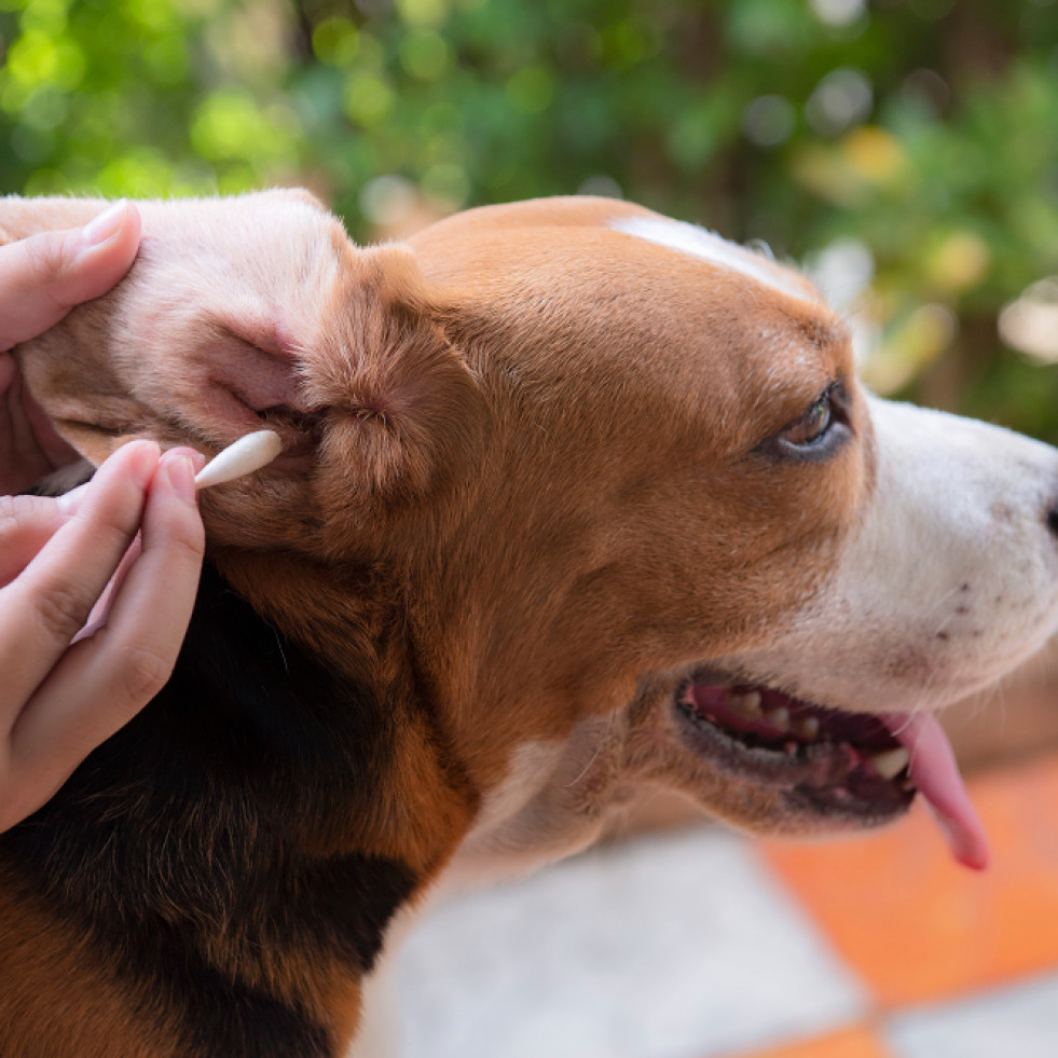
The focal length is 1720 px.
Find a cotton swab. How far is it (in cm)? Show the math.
Location: (241, 458)
Endpoints: (195, 483), (278, 437)
Size in the image = sqrt((278 - 195)^2 + (483 - 437)^2) = 95 px
True size ≈ 2.2 cm
Distance from the camera = focal length * true size / size in the image = 1720 * 2.2 / 95 = 39.8 cm
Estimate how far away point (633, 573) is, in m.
0.466
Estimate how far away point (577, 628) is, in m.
0.466
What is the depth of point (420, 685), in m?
0.453
